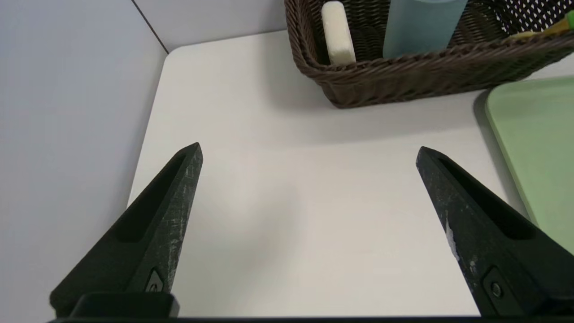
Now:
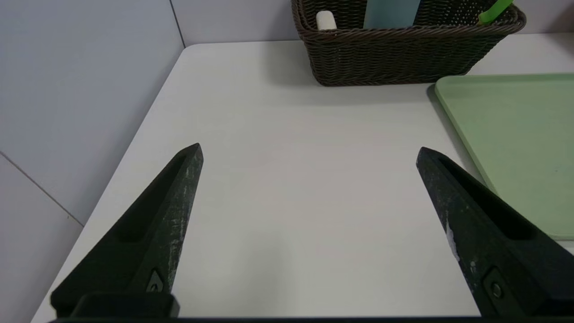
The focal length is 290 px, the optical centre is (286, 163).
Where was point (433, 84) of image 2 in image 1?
[485, 92]
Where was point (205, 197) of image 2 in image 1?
[213, 297]
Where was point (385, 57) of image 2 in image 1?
[419, 79]
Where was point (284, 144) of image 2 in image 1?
[296, 211]
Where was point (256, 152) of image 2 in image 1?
[264, 225]
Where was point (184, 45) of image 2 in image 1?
[165, 51]
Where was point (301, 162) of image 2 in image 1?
[318, 240]
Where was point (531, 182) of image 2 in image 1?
out of view
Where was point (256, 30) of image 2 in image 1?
[248, 23]
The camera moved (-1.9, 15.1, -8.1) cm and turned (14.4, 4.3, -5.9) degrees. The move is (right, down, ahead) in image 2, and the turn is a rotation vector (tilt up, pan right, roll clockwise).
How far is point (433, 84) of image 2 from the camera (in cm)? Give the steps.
Match in image 1: (485, 92)
Lens distortion: small
Without the rotation = (485, 92) rotated by (-14.4, -4.3, 5.9) degrees = (453, 186)
Parallax in y = 186 - 84 = 102 px
Pixels from centre = 186 - 163 = 23 px
Depth = (focal length * move down - pixels from centre * move ahead) / parallax = (290 * 15.1 - 23 * (-8.1)) / 102 = (4379 - (-186.3)) / 102 = 4565.3 / 102 = 44.8 cm
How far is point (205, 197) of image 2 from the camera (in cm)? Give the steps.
Match in image 1: (213, 297)
Lens distortion: small
Without the rotation = (213, 297) rotated by (-14.4, -4.3, 5.9) degrees = (154, 393)
Parallax in y = 393 - 197 = 196 px
Pixels from centre = 393 - 163 = 230 px
Depth = (focal length * move down - pixels from centre * move ahead) / parallax = (290 * 15.1 - 230 * (-8.1)) / 196 = (4379 - (-1863)) / 196 = 6242 / 196 = 31.8 cm
